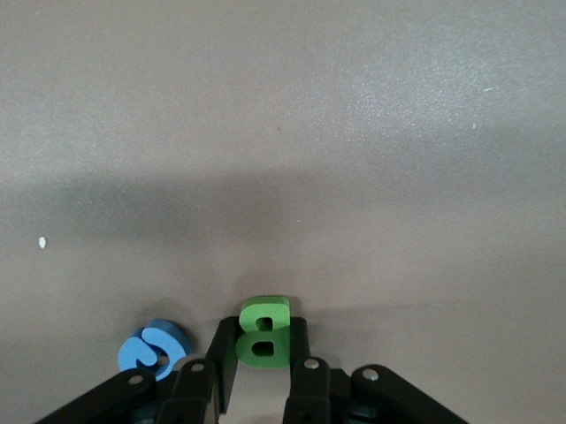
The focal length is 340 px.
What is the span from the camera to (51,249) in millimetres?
153

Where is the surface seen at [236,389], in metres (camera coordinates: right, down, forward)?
(-0.023, 0.085, 0.164)

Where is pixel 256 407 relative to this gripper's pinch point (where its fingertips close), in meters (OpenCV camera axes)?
(-0.003, 0.035, 0.002)

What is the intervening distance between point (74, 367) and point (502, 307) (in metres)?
0.203

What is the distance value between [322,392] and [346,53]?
4.88 inches

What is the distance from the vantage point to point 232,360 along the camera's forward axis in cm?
14.1

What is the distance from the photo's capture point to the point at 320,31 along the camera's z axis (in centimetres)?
13.6

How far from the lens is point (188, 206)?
0.149 meters

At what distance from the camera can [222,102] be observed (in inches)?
5.57

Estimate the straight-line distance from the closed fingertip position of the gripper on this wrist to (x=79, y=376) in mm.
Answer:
91

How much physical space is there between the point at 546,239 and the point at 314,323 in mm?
110

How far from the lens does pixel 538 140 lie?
0.142 meters

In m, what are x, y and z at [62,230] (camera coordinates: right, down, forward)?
(-0.100, 0.007, 0.152)

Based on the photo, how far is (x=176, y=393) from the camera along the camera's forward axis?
10.0 cm

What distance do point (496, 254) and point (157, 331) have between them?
6.07 inches

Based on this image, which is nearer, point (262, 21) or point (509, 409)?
point (262, 21)

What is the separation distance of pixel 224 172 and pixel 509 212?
4.92 inches

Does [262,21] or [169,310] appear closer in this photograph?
[262,21]

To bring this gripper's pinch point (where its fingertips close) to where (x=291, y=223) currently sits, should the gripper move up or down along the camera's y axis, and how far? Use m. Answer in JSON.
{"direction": "up", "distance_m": 0.055}

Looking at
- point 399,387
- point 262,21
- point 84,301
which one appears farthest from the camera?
point 84,301

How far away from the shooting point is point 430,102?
5.53 inches

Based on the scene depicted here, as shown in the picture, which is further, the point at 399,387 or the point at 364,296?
the point at 364,296

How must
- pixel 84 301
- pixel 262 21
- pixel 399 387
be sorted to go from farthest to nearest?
1. pixel 84 301
2. pixel 262 21
3. pixel 399 387

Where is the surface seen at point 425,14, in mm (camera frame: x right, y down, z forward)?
(56, -79, 135)

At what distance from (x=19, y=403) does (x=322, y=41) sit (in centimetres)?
22.0

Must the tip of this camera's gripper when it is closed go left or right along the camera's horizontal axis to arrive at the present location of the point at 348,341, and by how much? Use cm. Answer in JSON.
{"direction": "right", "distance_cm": 4.0}

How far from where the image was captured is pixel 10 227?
0.152m
